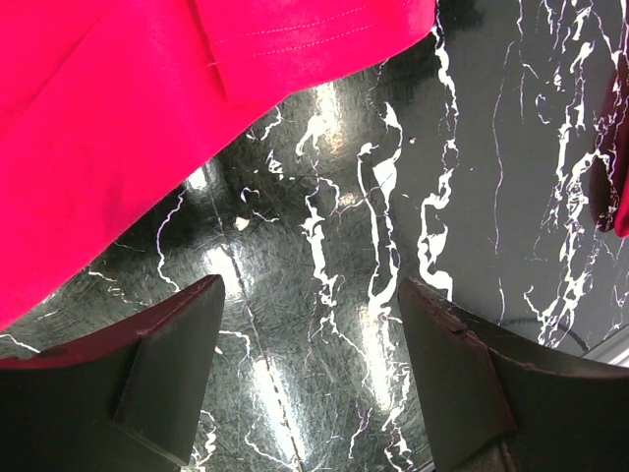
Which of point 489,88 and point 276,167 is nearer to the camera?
point 276,167

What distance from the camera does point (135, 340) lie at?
0.083m

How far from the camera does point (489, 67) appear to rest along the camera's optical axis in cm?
20.8

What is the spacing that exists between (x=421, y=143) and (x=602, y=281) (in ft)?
0.875

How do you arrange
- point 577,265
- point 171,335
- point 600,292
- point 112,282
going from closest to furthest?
point 171,335, point 112,282, point 577,265, point 600,292

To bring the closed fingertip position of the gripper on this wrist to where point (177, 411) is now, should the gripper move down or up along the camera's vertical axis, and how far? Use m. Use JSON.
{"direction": "down", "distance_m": 0.027}

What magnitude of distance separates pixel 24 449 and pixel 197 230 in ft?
0.389

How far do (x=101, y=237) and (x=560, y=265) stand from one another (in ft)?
1.059

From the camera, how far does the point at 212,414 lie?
203mm

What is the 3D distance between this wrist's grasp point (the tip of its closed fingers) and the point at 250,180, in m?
0.057

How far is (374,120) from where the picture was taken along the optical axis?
0.187 m

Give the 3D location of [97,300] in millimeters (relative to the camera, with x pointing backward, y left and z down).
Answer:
(-158, 91, 25)

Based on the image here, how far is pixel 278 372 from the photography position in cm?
21.4

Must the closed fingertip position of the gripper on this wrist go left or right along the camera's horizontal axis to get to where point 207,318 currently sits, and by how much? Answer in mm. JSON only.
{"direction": "left", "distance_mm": 35}

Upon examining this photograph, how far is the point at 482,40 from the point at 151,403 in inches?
8.65

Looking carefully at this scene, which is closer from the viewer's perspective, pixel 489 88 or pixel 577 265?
pixel 489 88

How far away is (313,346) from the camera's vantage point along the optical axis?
21.8 cm

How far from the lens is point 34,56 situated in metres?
0.122

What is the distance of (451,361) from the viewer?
9.6 centimetres

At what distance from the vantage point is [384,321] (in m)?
0.237

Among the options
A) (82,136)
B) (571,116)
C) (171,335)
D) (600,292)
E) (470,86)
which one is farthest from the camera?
(600,292)

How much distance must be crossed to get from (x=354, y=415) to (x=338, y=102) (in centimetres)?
19.7

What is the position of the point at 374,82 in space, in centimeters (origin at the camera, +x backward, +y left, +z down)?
(-18.0, -2.8, -7.4)

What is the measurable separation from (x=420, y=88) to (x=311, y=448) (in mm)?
226

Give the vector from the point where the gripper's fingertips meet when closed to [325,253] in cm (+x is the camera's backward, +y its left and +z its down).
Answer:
(-5.1, -0.7, -1.2)

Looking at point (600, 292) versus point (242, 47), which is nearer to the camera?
point (242, 47)

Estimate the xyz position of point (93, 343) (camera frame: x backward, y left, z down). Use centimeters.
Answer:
(-8.0, 4.7, 2.2)
